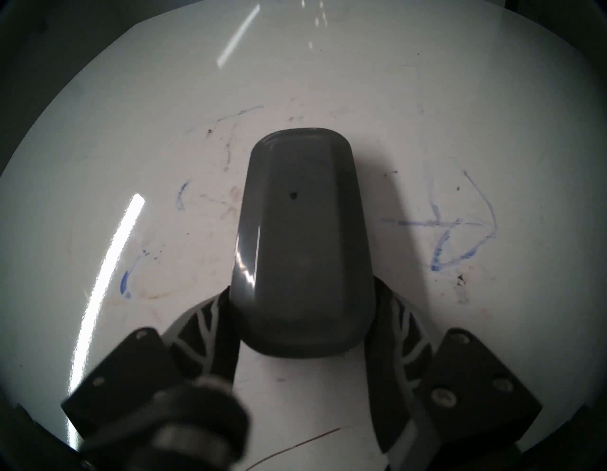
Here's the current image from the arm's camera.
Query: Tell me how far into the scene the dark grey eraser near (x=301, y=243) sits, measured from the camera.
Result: Close to 9.5 cm.
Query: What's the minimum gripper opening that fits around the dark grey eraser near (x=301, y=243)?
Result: About 6.0 cm across.
